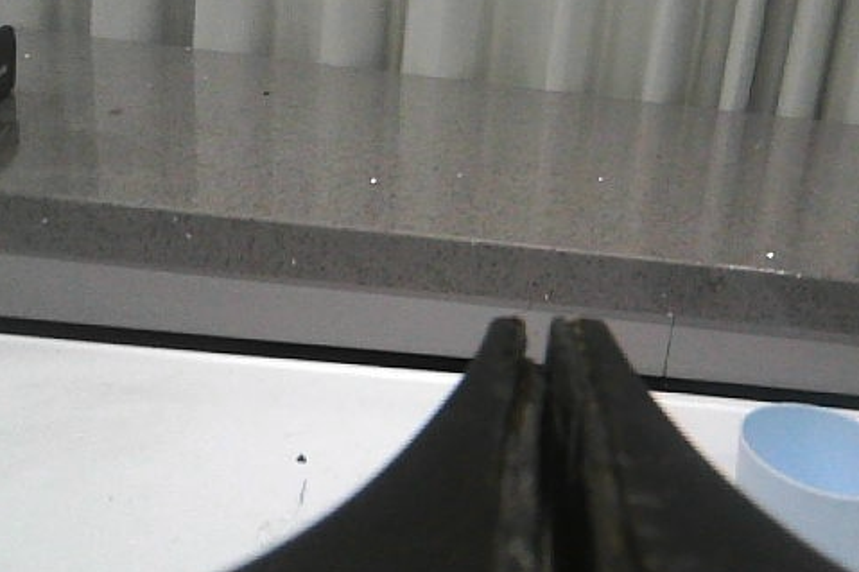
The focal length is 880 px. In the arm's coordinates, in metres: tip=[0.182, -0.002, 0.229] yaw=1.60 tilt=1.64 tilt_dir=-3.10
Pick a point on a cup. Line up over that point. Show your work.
Cup: pixel (813, 467)
Where the gripper would land: below the picture
Error right in the picture ~ 0.148 m
Error up in the picture ~ 0.277 m
Picture right, in the arm's axes = (cos(yaw), sin(yaw)) = (cos(1.60), sin(1.60)) = (-0.029, 1.000)
Picture up, in the arm's axes = (-sin(yaw), cos(yaw)) = (-1.000, -0.029)
Move = error right * picture right + error up * picture up = 0.148 * (-0.029, 1.000) + 0.277 * (-1.000, -0.029) = (-0.281, 0.140) m
New position = tip + move = (0.182, -0.002) + (-0.281, 0.140) = (-0.099, 0.138) m
Length of the move = sqrt((-0.281)**2 + 0.140**2) = 0.314 m
Lined up to begin with (within 0.02 m)? 0.314 >= 0.02, so no
